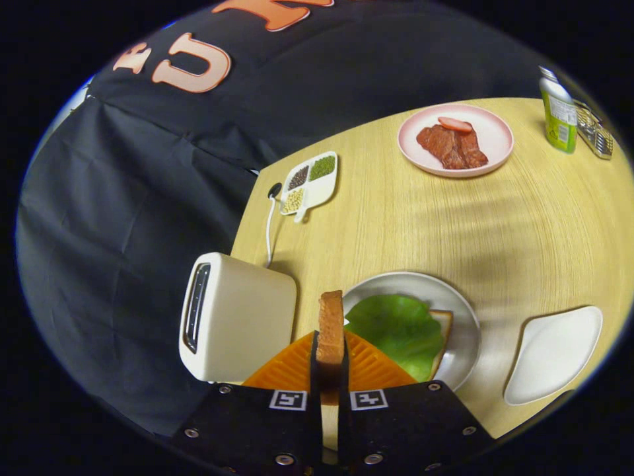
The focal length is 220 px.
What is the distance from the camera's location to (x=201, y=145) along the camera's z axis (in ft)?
2.56

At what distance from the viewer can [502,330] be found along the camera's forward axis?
0.15 meters

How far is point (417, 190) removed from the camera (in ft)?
1.00

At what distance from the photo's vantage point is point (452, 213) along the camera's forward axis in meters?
0.25

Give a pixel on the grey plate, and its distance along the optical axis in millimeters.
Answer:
(463, 311), 177 millimeters

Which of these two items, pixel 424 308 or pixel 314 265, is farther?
pixel 314 265

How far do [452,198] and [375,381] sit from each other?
11.20 inches

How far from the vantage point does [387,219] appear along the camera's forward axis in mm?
321

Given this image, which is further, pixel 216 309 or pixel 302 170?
pixel 302 170

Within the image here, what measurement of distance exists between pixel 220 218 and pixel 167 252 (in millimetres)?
311

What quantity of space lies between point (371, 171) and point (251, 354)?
1.338 ft

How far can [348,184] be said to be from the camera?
41.2 centimetres

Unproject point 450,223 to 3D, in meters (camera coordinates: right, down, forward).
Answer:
(0.177, -0.024, 0.250)

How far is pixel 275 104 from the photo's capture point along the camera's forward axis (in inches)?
22.33

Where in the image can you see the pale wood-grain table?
(529, 225)

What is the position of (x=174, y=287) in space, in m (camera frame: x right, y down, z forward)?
(-0.588, 0.220, 0.725)

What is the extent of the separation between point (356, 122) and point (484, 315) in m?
0.65

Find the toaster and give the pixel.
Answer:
[235, 317]

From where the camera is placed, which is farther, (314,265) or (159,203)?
(159,203)

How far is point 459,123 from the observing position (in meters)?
0.26

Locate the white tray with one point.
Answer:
(552,354)
